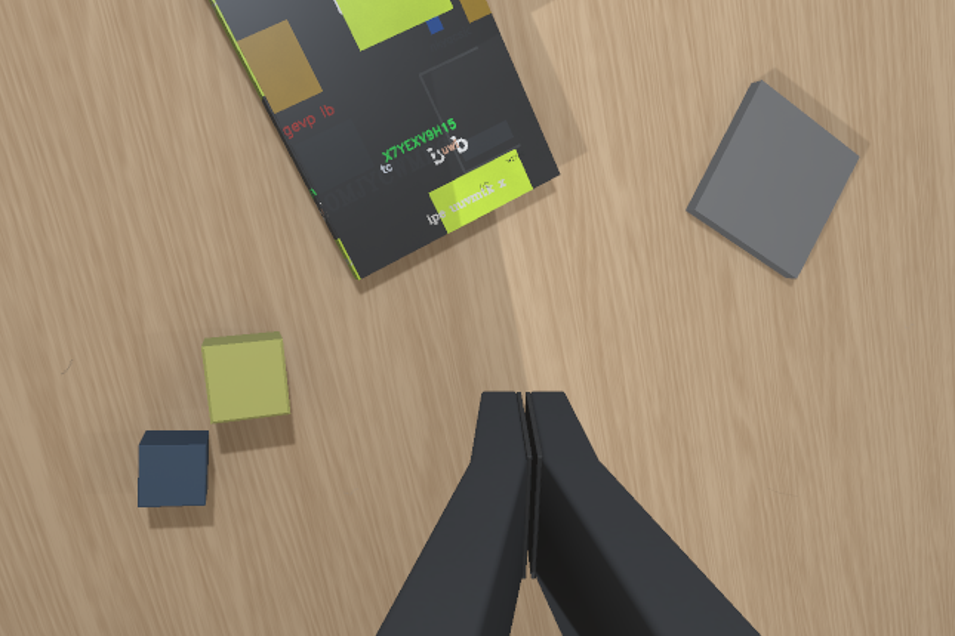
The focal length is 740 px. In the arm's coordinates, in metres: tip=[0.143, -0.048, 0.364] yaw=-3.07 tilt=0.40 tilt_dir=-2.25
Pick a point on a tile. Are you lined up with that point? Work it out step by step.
Tile: pixel (773, 181)
Going straight down, the gripper lands at: (322, 307)
Gap right in the image ≈ 0.271 m
Gap up in the image ≈ 0.072 m
Image right, in the arm's axes = (cos(yaw), sin(yaw)) = (cos(-3.07), sin(-3.07)) = (-0.997, -0.072)
Image up, in the arm's axes = (-sin(yaw), cos(yaw)) = (0.072, -0.997)
Move = gap right · image right + gap up · image up = 0.271 · (-0.997, -0.072) + 0.072 · (0.072, -0.997) = (-0.265, -0.091) m
Goal = tip + move = (0.143, -0.048) + (-0.265, -0.091) = (-0.122, -0.139) m
Distance to move = √((-0.265)² + (-0.091)²) = 0.280 m
Lined up (within 0.02 m)? 0.280 ≥ 0.02, so no
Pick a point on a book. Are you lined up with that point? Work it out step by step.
Book: pixel (384, 92)
Going straight down, the gripper lands at: (322, 307)
Gap right in the image ≈ 0.032 m
Gap up in the image ≈ 0.108 m
Image right, in the arm's axes = (cos(yaw), sin(yaw)) = (cos(-3.07), sin(-3.07)) = (-0.997, -0.072)
Image up, in the arm's axes = (-sin(yaw), cos(yaw)) = (0.072, -0.997)
Move = gap right · image right + gap up · image up = 0.032 · (-0.997, -0.072) + 0.108 · (0.072, -0.997) = (-0.024, -0.110) m
Goal = tip + move = (0.143, -0.048) + (-0.024, -0.110) = (0.119, -0.158) m
Distance to move = √((-0.024)² + (-0.110)²) = 0.113 m
Lined up (within 0.02 m)? 0.113 ≥ 0.02, so no
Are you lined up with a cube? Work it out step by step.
Cube: pixel (245, 376)
Going straight down, the gripper lands at: (322, 307)
Gap right in the image ≈ -0.040 m
Gap up in the image ≈ -0.029 m
Image right, in the arm's axes = (cos(yaw), sin(yaw)) = (cos(-3.07), sin(-3.07)) = (-0.997, -0.072)
Image up, in the arm's axes = (-sin(yaw), cos(yaw)) = (0.072, -0.997)
Move = gap right · image right + gap up · image up = -0.040 · (-0.997, -0.072) + (-0.029) · (0.072, -0.997) = (0.038, 0.032) m
Goal = tip + move = (0.143, -0.048) + (0.038, 0.032) = (0.181, -0.016) m
Distance to move = √(0.038² + 0.032²) = 0.050 m
Lined up (within 0.02 m)? 0.050 ≥ 0.02, so no
